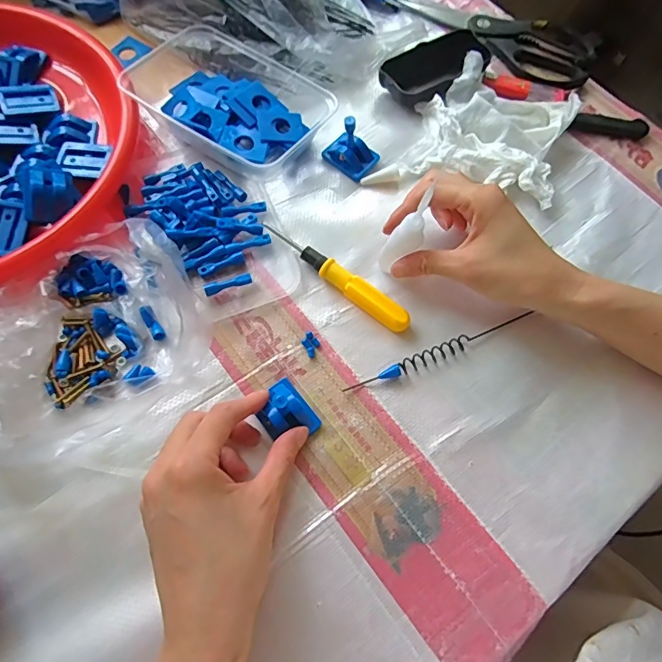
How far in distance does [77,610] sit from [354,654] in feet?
0.561

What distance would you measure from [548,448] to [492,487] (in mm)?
53

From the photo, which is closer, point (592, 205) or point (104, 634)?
point (104, 634)

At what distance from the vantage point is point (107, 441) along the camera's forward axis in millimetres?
318

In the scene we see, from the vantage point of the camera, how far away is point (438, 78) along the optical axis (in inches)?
19.34

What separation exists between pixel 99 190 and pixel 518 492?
39.5cm

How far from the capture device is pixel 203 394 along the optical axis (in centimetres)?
33.8

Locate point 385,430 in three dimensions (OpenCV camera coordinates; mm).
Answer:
(39, 71, 334)

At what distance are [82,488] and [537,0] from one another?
61.57 inches

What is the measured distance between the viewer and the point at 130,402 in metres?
0.327

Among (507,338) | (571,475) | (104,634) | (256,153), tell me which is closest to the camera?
(104,634)

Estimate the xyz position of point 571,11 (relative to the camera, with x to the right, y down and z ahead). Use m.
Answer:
(0.723, -0.962, 1.392)

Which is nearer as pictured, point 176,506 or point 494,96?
point 176,506

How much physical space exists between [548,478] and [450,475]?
0.232ft

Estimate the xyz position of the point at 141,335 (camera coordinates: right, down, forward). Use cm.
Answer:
(-14.3, 0.4, 34.7)

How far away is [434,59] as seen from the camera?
48.7cm

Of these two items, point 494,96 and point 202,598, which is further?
point 494,96

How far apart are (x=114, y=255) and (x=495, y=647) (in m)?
0.374

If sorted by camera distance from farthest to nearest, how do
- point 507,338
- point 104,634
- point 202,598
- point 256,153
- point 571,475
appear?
point 256,153 > point 507,338 > point 571,475 > point 104,634 > point 202,598

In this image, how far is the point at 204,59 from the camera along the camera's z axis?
45.2cm

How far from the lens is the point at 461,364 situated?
1.178 ft

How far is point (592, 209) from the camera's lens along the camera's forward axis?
42.1 cm

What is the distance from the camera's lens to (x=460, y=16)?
1.640ft
